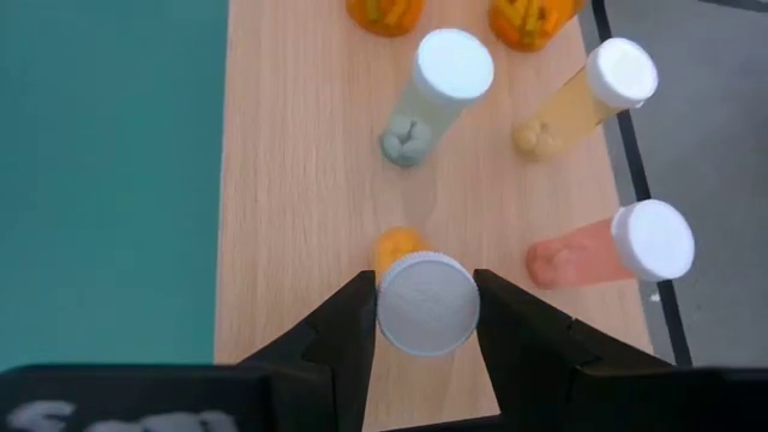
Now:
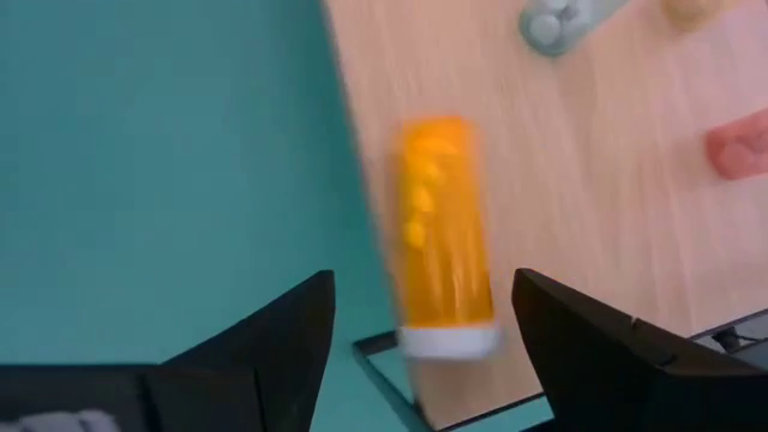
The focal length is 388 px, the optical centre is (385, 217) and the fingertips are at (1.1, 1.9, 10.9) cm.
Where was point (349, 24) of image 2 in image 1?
[239, 123]
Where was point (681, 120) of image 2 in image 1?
[508, 234]
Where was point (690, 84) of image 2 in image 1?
[523, 204]
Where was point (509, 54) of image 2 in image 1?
[366, 161]
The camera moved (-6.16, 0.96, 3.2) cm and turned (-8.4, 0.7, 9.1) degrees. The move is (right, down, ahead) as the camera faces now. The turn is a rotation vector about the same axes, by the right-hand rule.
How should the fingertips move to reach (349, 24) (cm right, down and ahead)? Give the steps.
In image 1: (239, 123)
Lens distortion: small
Corrected for the turn = (239, 123) rotated by (8.4, -0.7, -9.1) degrees = (209, 86)
Parallax in x = 209 - 349 = -140 px
Pixels from centre = 209 - 385 = -176 px
Depth = (focal length · move right - pixels from centre · move ahead) / parallax = (388 · (-6.16) - (-176) · 3.2) / (-140) = (-2390.08 - (-563.2)) / (-140) = -1826.88 / (-140) = 13.0 cm
Right of the camera = (x - centre x) · depth / focal length = (349 - 385) · 13.0 / 388 = -1.2 cm
Down from the camera = (y - centre y) · depth / focal length = (24 - 217) · 13.0 / 388 = -6.5 cm
From the fingertips = (right, down, depth) - fingertips = (-1.2, -6.5, 13.0) - (1.1, 1.9, 10.9) = (-2.3, -8.4, 2.1) cm
Between the fingers? no
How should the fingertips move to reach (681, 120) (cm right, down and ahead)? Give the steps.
In image 1: (508, 234)
Lens distortion: small
Corrected for the turn = (508, 234) rotated by (8.4, -0.7, -9.1) degrees = (500, 158)
Parallax in x = 500 - 681 = -181 px
Pixels from centre = 500 - 385 = 115 px
Depth = (focal length · move right - pixels from centre · move ahead) / parallax = (388 · (-6.16) - 115 · 3.2) / (-181) = (-2390.08 - 368) / (-181) = -2758.08 / (-181) = 15.2 cm
Right of the camera = (x - centre x) · depth / focal length = (681 - 385) · 15.2 / 388 = 11.6 cm
Down from the camera = (y - centre y) · depth / focal length = (120 - 217) · 15.2 / 388 = -3.8 cm
From the fingertips = (right, down, depth) - fingertips = (11.6, -3.8, 15.2) - (1.1, 1.9, 10.9) = (10.5, -5.7, 4.3) cm
Between the fingers? no
